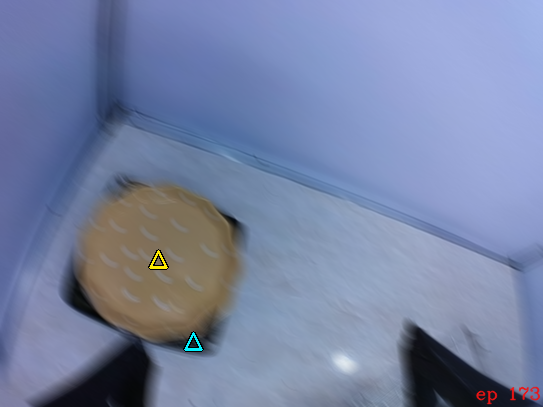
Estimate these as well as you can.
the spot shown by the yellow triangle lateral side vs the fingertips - left
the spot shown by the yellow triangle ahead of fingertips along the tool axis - 21.2 cm
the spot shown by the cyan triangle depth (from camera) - 31.5 cm
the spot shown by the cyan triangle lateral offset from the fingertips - 9.1 cm to the left
